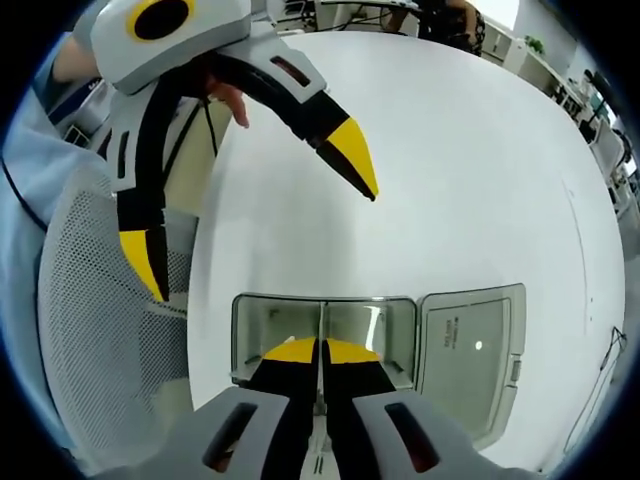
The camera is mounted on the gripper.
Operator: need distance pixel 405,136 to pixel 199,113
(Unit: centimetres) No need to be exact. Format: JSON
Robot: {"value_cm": 201}
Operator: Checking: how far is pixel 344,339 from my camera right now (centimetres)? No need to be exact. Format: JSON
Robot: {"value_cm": 15}
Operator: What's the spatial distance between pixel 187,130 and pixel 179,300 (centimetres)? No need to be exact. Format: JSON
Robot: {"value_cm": 183}
